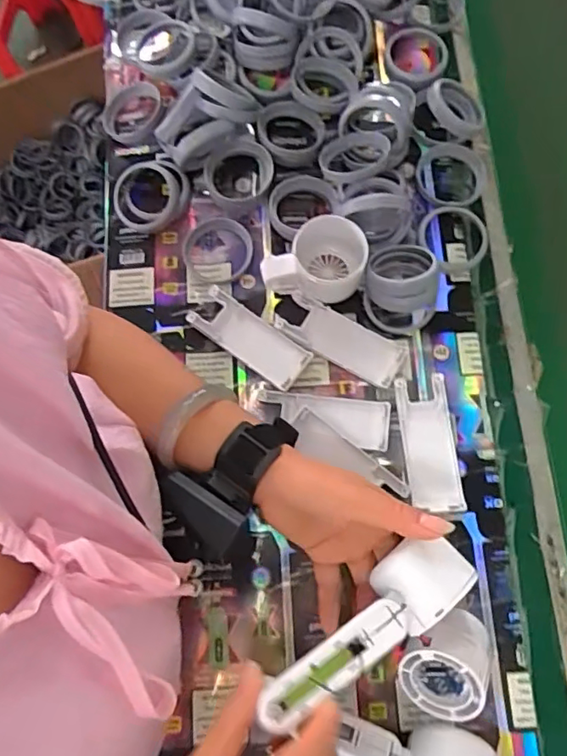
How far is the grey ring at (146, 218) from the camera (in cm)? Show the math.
Endpoints: (146, 160), (146, 235)
True size ~ 6.7 cm
Size in pixels = 235 - 160 = 75 px
Focal length ~ 560 px
Distance = focal length * true size / size in pixels = 560 * 6.7 / 75 = 50.0 cm
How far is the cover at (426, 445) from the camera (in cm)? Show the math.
Endpoints: (433, 375), (456, 512)
True size ~ 10.9 cm
Size in pixels = sqrt((456 - 433)**2 + (512 - 375)**2) = 139 px
Distance = focal length * true size / size in pixels = 560 * 10.9 / 139 = 43.9 cm
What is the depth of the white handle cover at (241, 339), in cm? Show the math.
Endpoints: (189, 310), (292, 383)
True size ~ 10.5 cm
Size in pixels = sqrt((292 - 189)**2 + (383 - 310)**2) = 126 px
Distance = focal length * true size / size in pixels = 560 * 10.5 / 126 = 46.7 cm
